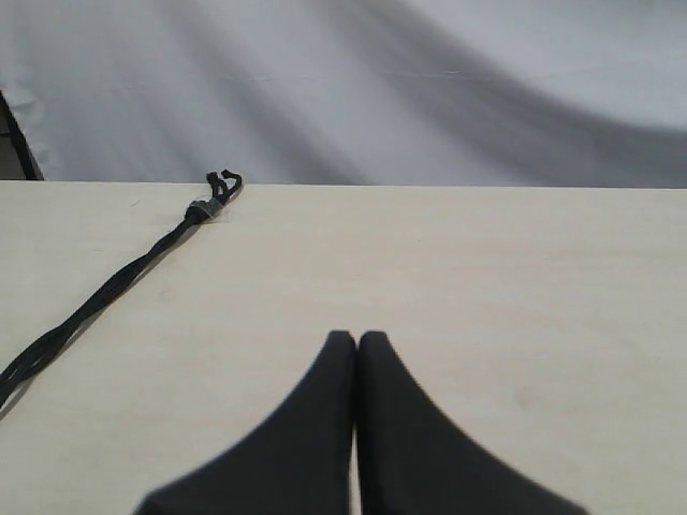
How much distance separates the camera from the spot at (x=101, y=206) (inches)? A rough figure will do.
28 in

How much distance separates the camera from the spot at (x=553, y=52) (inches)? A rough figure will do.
33 in

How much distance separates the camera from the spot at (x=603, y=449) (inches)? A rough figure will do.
13 in

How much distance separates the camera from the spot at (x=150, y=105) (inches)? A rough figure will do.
42 in

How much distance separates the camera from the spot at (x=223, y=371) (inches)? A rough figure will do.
16 in

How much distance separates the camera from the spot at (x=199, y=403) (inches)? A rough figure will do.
15 in

